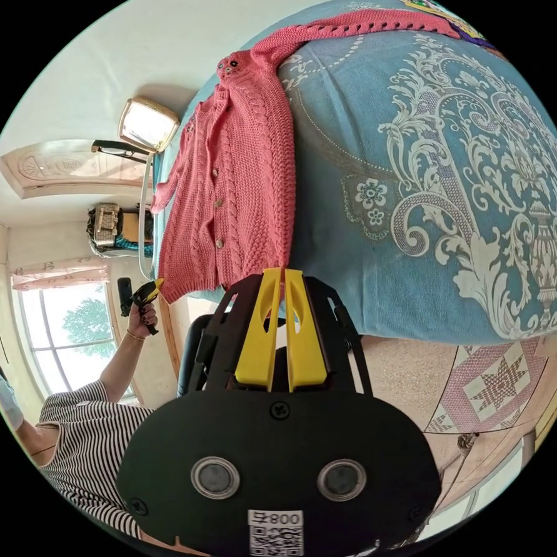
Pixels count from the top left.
Operator: Given pixel column 309, row 240 and pixel column 398, row 178, return the one closer to the camera.
Robot: Pixel column 398, row 178
Operator: Where along the depth axis is pixel column 396, row 172, counting from the camera, in cm? Roughly is fine. Don't use digits.
Robot: Fifteen centimetres
Operator: I'd like the distance from the camera to pixel column 331, row 270. In cm, please. Roughly is fine. Don't use digits.
Robot: Twenty-one centimetres
